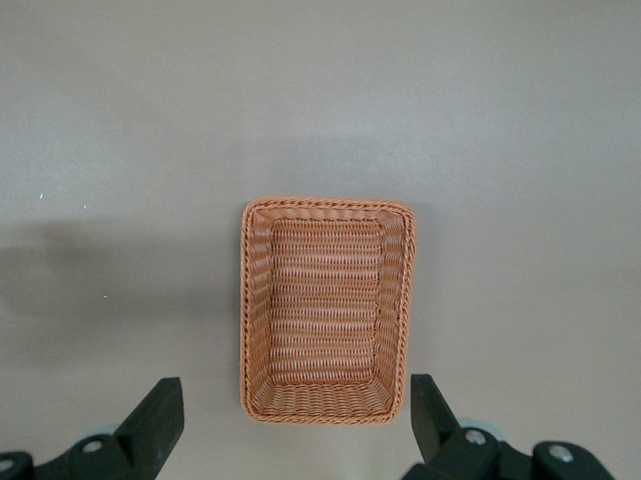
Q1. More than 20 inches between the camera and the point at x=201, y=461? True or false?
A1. True.

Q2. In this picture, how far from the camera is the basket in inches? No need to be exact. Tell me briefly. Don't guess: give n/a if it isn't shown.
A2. The depth is 24 inches.

